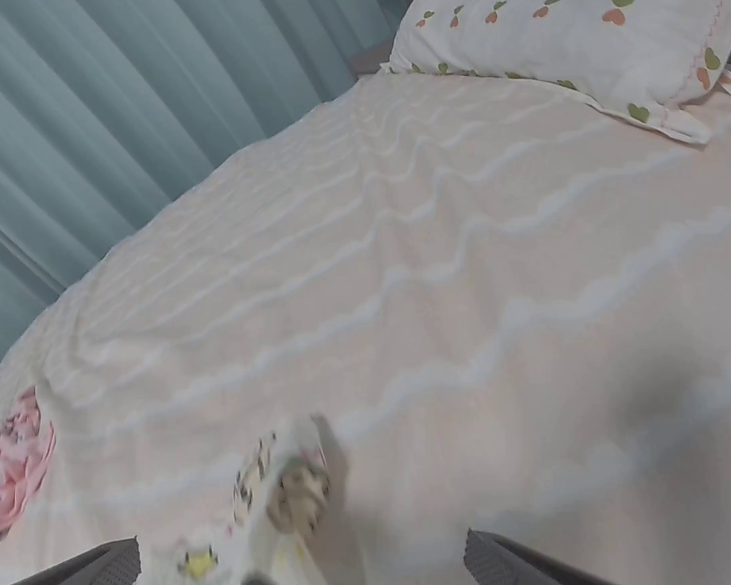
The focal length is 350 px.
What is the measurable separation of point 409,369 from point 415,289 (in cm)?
6.0

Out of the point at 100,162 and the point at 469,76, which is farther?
the point at 100,162

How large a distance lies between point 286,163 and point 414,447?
0.542m

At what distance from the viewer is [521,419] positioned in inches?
5.44

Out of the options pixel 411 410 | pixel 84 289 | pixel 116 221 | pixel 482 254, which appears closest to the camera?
pixel 411 410

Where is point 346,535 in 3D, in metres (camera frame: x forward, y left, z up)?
(0.127, 0.005, -0.103)

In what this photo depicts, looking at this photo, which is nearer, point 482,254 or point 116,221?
point 482,254

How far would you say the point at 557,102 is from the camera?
0.337 metres

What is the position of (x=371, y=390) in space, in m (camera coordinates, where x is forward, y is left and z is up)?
(0.181, -0.004, -0.051)

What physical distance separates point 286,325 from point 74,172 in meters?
1.171

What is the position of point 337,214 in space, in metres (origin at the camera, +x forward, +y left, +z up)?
(0.346, 0.026, 0.077)

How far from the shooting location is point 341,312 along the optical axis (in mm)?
237

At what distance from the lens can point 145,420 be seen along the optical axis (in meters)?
0.240

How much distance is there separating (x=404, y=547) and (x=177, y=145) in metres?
1.219

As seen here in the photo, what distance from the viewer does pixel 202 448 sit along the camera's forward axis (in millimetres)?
195

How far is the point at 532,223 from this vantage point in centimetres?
22.3

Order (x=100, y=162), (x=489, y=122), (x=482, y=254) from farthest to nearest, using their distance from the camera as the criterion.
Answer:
1. (x=100, y=162)
2. (x=489, y=122)
3. (x=482, y=254)

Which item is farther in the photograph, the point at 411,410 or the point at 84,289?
the point at 84,289

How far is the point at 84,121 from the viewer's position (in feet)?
2.760

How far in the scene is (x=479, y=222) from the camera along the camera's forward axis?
242mm

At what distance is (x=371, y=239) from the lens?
0.942 ft

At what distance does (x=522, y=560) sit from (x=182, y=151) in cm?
124.5

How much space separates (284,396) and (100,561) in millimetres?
154
